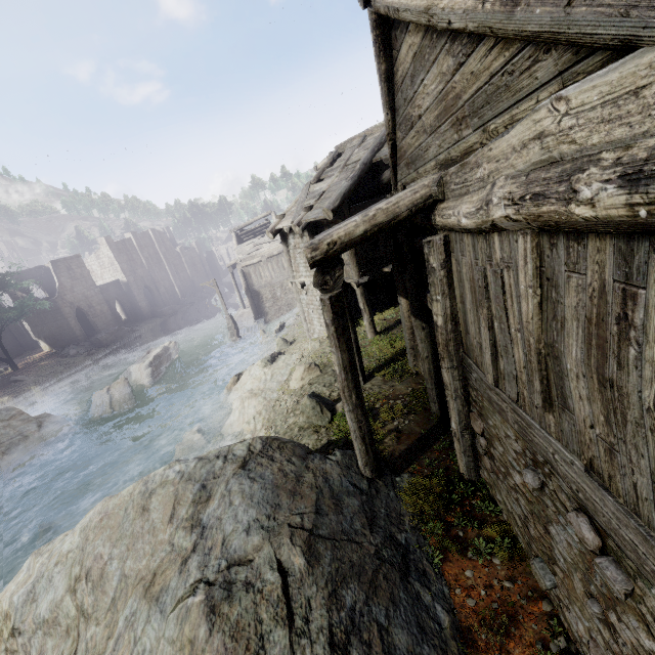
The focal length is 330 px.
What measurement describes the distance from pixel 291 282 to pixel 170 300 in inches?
1781

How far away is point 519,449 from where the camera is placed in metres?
4.20

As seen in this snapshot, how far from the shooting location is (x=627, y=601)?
2.69m

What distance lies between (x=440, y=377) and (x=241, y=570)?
5554mm

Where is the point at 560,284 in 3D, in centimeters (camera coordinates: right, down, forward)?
(182, -34, 256)

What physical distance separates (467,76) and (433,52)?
0.81 meters

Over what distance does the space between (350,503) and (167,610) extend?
309cm

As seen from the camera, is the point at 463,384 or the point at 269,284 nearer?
the point at 463,384

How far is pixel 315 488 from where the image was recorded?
6141 mm

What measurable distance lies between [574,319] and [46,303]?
1775 inches

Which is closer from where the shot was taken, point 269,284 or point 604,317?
point 604,317

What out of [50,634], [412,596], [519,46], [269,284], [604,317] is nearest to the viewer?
[604,317]

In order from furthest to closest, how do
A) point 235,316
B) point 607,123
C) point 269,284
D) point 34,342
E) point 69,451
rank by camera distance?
1. point 34,342
2. point 235,316
3. point 269,284
4. point 69,451
5. point 607,123

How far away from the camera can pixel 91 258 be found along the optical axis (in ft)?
156

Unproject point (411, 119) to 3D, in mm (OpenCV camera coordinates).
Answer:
(1368, -3373, 5305)

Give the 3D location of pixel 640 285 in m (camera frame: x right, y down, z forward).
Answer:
(1.76, -0.24, 1.84)

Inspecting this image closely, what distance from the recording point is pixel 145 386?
2622 centimetres

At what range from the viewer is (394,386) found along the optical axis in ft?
34.6

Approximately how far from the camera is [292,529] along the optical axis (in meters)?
5.23

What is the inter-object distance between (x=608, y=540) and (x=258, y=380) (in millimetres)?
14409

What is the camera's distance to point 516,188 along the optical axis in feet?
8.75

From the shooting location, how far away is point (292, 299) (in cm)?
3278
